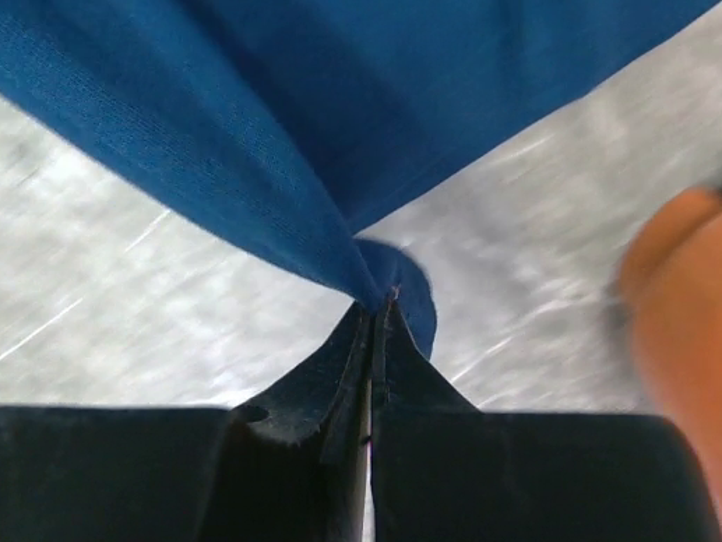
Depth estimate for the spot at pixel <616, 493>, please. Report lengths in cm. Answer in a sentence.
The distance from the camera to the spot at pixel <616, 493> is 3.0 cm.
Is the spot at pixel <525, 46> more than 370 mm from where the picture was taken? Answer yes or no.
No.
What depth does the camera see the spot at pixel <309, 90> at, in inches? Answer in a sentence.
The distance from the camera to the spot at pixel <309, 90> is 6.9 in.
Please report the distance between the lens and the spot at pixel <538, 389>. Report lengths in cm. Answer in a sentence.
The spot at pixel <538, 389> has a depth from the camera of 31.4 cm.
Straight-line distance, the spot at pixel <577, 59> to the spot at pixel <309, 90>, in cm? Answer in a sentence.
Going straight from the spot at pixel <577, 59> to the spot at pixel <309, 90> covers 9.0 cm.
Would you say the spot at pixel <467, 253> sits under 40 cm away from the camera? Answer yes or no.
Yes.
